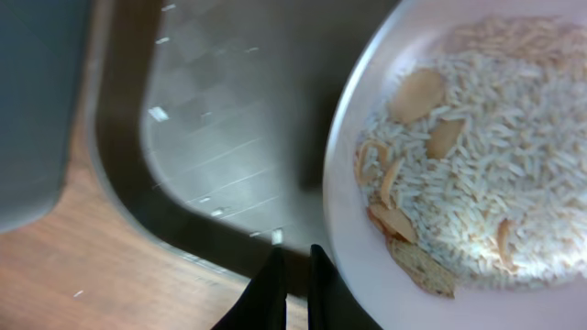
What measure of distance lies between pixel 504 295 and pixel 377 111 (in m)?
0.087

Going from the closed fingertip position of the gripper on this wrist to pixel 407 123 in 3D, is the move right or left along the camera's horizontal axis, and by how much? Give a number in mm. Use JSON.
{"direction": "right", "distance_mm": 42}

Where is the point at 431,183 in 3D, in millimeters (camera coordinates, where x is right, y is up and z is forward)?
(52, -7, 109)

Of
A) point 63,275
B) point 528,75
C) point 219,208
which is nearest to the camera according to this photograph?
point 528,75

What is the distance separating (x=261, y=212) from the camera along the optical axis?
0.125m

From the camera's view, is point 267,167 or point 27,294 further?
point 27,294

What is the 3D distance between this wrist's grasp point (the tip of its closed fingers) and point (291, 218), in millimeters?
33

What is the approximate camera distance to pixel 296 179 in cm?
12.0

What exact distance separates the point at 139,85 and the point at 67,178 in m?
0.059

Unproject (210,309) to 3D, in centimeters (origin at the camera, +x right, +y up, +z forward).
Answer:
(-3.9, -7.1, 14.5)

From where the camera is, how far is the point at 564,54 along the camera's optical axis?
0.097 metres

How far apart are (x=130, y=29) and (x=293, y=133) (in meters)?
0.071

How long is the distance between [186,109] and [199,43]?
0.082ft

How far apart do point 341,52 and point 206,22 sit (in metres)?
0.049

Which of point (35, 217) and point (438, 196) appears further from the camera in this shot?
point (35, 217)

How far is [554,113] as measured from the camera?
0.100 m

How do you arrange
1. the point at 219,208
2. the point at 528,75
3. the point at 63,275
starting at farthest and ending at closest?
the point at 63,275, the point at 219,208, the point at 528,75

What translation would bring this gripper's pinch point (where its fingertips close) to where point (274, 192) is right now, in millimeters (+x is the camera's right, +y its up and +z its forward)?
(-6, 23, 28)

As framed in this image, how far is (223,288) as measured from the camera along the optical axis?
14.1 cm

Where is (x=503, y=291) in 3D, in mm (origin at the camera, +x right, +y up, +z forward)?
(83, -50, 114)

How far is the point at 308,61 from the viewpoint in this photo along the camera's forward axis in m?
0.108

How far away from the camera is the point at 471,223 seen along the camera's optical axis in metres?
0.110

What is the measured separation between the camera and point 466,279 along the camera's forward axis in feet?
0.377

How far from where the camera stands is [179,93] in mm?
114

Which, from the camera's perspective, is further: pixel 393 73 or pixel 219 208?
pixel 219 208

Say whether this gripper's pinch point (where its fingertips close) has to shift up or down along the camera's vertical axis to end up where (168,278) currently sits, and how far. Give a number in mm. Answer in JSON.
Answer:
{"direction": "down", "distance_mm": 20}
